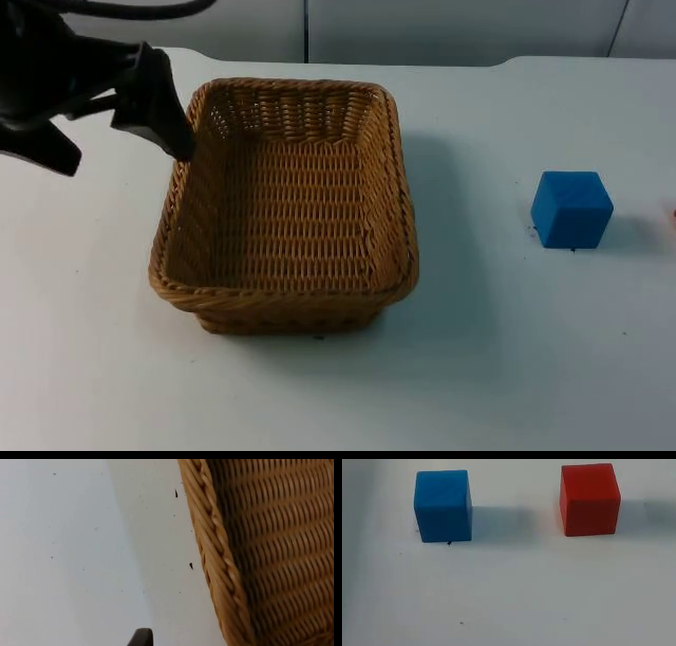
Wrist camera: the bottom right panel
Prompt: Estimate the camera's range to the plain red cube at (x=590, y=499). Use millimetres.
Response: The estimated depth of the plain red cube at (x=590, y=499) from the camera is 491 millimetres.

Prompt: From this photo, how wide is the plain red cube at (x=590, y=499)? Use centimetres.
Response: From the image, the width of the plain red cube at (x=590, y=499) is estimated at 5.9 centimetres.

